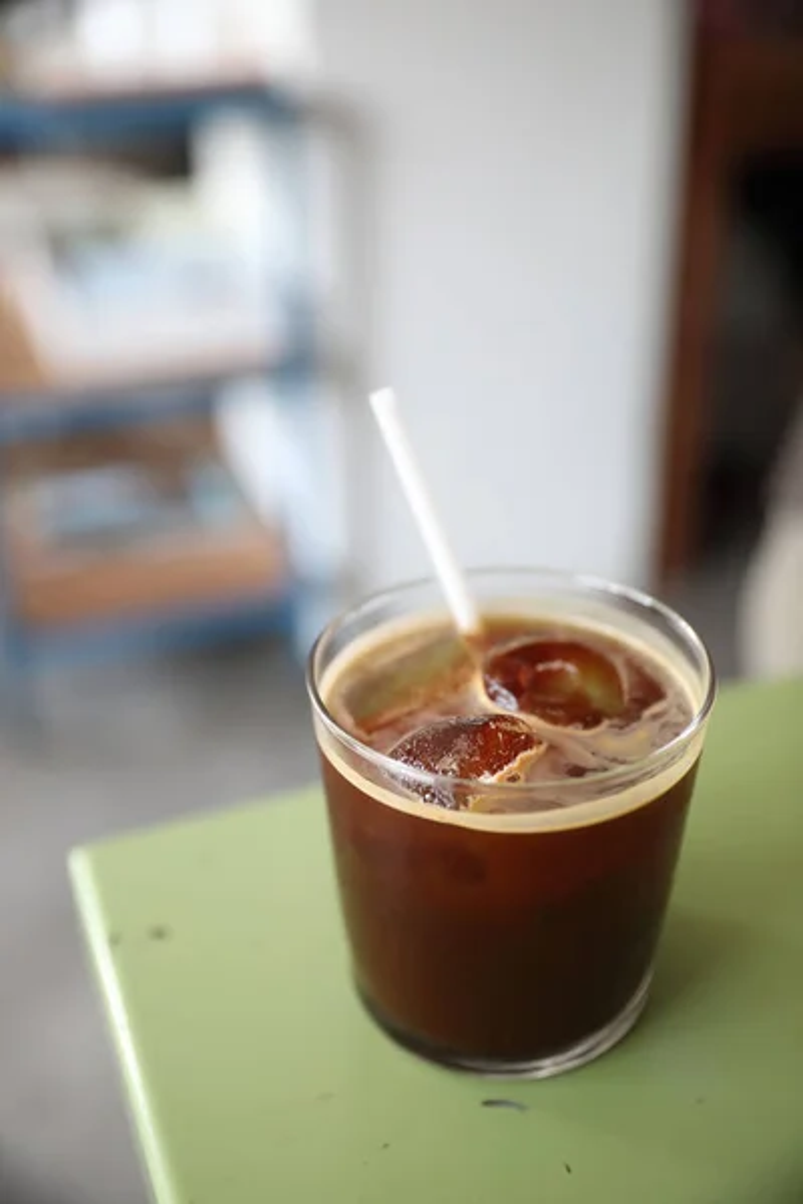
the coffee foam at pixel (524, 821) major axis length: 82mm.
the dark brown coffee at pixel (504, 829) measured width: 76mm.
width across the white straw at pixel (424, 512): 5mm.
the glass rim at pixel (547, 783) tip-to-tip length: 84mm.
